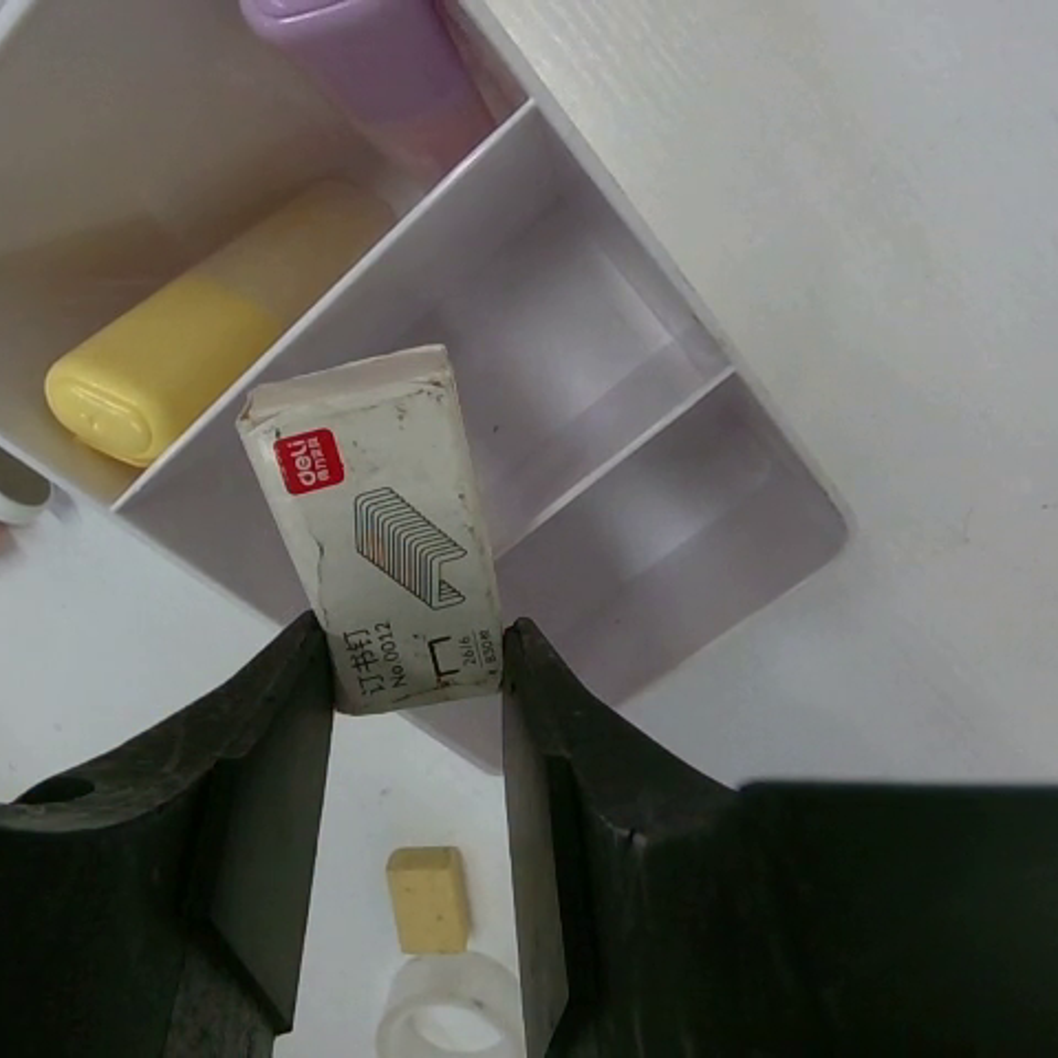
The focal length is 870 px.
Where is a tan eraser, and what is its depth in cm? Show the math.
Position in the image: (424, 876)
Opposite edges: (421, 848), (436, 953)
Apparent size = √((436 - 421)² + (953 - 848)²) = 106 px
True size ≈ 3.5 cm
Distance = focal length · true size / apparent size = 870 · 3.5 / 106 = 28.7 cm
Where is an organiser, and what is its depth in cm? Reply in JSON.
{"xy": [95, 153], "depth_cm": 13.4}
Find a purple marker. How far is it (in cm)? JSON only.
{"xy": [384, 56], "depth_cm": 12.3}
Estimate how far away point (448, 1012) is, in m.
0.30
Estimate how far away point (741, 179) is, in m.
0.22
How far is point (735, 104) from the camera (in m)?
0.21
